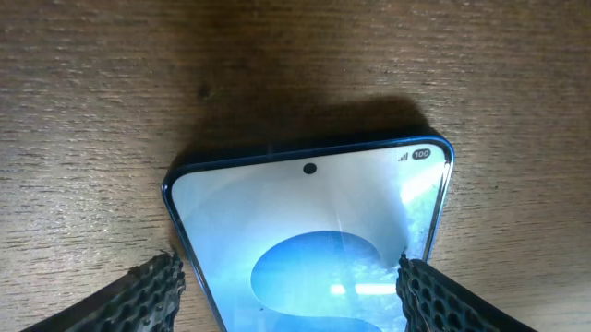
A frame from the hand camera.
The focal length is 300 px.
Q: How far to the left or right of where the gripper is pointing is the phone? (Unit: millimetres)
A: right: 2
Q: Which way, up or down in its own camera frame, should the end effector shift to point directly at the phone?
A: up
